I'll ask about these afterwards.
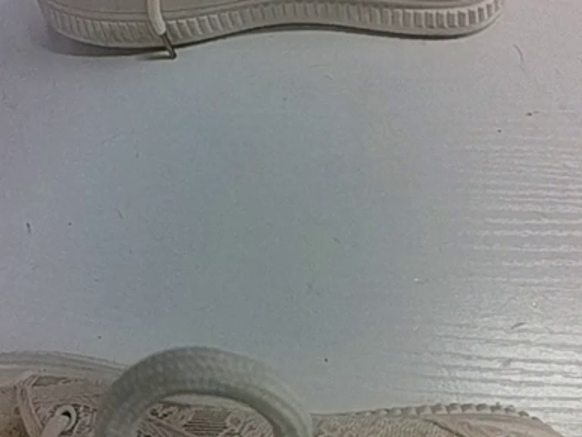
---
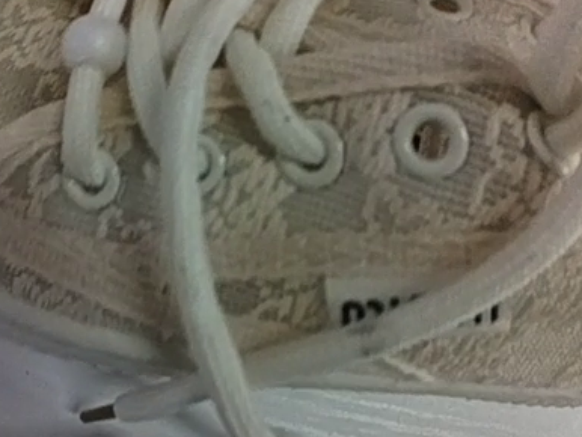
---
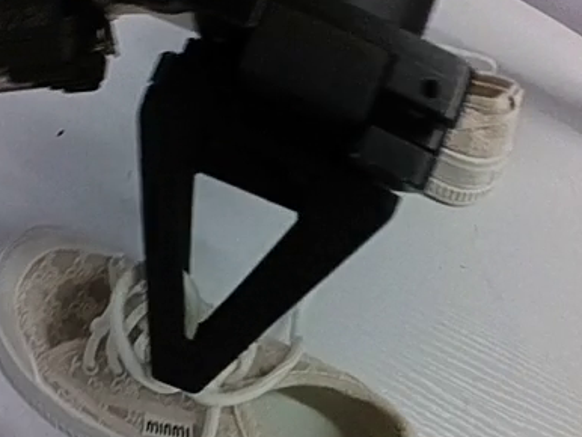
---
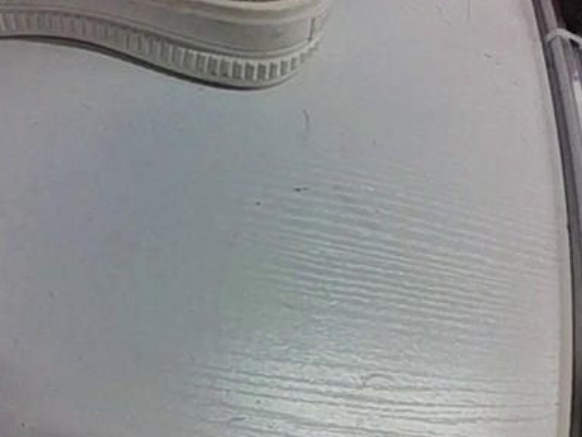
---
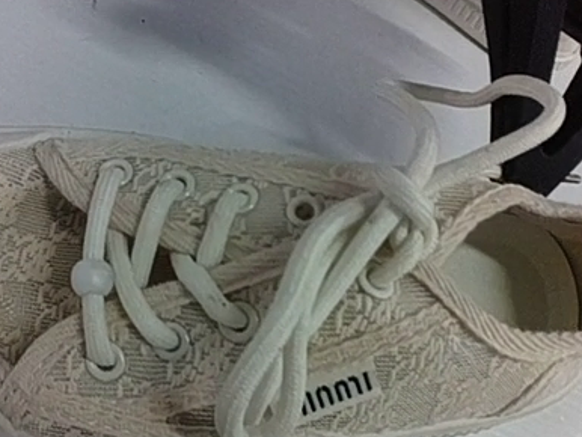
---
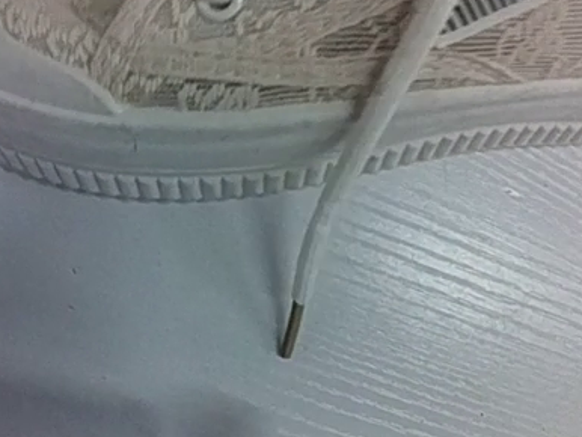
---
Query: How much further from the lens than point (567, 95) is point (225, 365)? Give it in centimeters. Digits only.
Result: 3.1
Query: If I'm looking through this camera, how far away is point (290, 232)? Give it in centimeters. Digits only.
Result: 13.7
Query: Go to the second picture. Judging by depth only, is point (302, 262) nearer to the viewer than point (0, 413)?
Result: Yes
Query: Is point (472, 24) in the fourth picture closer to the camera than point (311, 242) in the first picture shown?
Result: No
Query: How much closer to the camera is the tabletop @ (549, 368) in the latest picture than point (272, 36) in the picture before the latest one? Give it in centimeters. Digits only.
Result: 7.8
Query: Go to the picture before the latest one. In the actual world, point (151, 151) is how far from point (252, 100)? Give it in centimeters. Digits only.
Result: 8.3
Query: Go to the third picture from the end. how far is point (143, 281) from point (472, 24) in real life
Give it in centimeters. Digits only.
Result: 23.8
